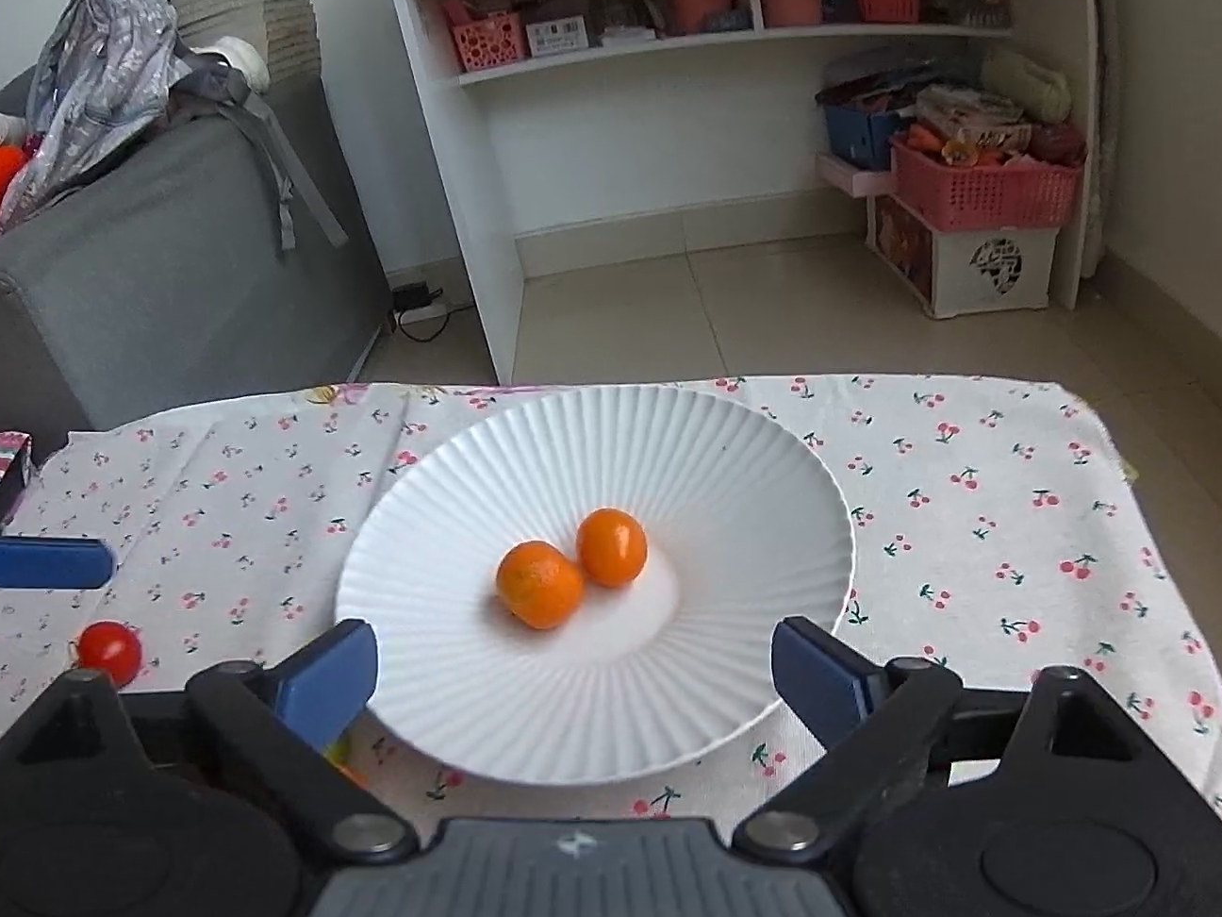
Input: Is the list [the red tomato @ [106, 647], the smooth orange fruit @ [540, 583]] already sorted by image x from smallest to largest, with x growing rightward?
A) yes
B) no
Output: A) yes
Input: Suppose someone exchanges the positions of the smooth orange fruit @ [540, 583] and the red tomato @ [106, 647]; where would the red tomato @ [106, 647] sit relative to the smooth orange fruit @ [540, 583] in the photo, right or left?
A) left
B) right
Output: B) right
